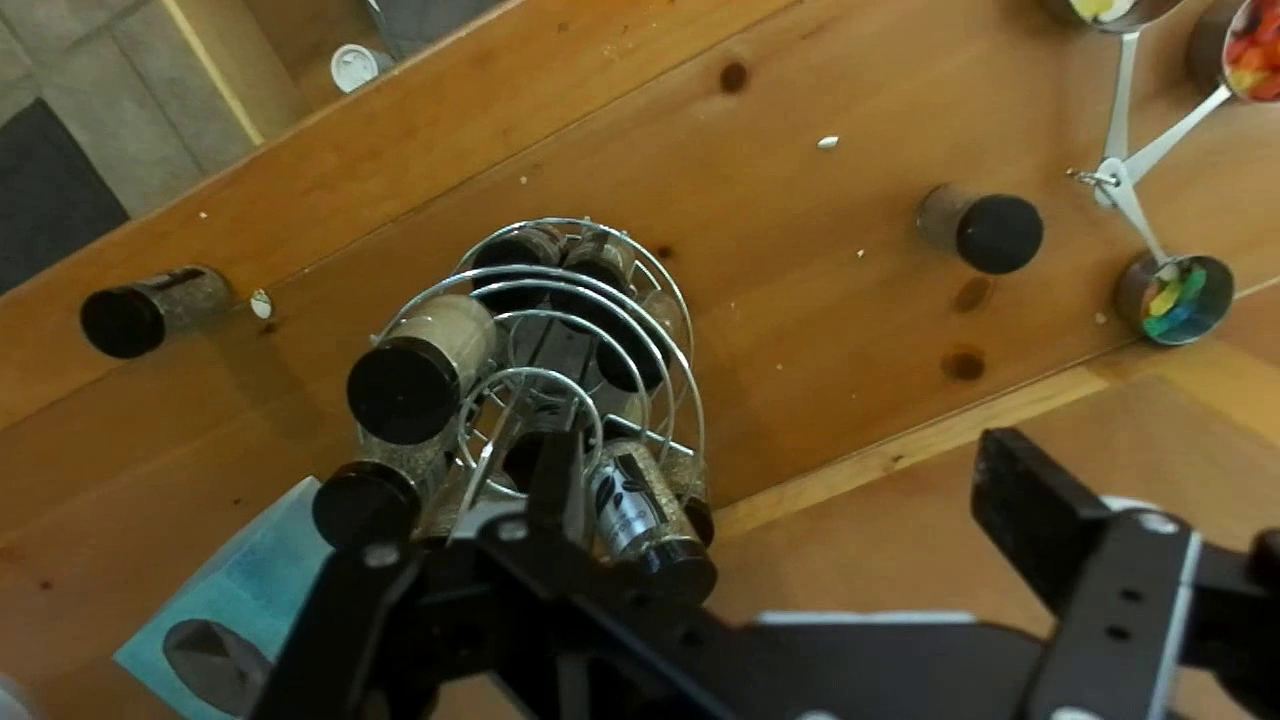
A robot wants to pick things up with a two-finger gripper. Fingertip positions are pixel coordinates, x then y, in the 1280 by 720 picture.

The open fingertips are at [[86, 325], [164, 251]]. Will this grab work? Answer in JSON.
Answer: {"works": true}

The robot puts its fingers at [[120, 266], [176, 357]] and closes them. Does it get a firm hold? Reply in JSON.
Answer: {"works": true}

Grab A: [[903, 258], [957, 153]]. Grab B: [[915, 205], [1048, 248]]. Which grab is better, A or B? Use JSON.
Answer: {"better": "B", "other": "slips"}

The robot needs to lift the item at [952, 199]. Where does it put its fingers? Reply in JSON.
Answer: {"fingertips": [[955, 278], [1008, 175]]}

